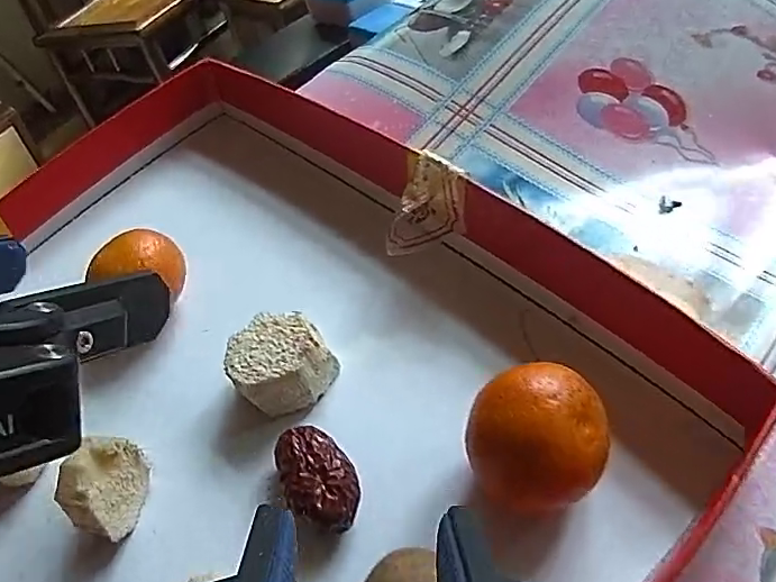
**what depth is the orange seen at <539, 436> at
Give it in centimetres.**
around 14.5 centimetres

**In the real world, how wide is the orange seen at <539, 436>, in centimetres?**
around 3.3 centimetres

